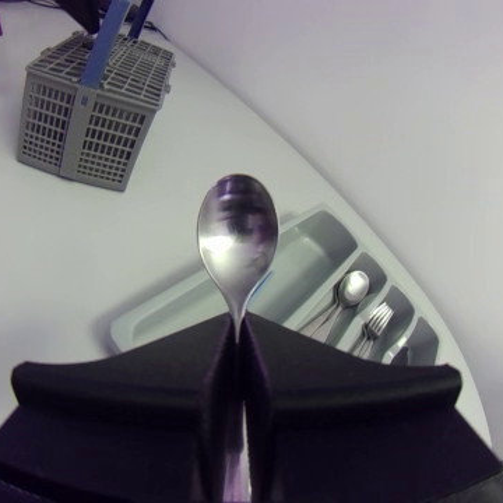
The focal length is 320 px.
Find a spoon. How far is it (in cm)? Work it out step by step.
Pixel: (236, 214)
Edges: (201, 257), (273, 257)
Size in pixels = 273 - 201 = 72 px
True size ≈ 2.4 cm
Depth = focal length * true size / size in pixels = 320 * 2.4 / 72 = 10.7 cm
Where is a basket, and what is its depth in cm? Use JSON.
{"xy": [84, 125], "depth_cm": 27.3}
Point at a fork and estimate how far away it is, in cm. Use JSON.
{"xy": [380, 316], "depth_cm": 41.2}
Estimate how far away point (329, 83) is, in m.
0.63
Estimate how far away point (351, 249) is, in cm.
43.7
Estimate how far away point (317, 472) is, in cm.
3.2
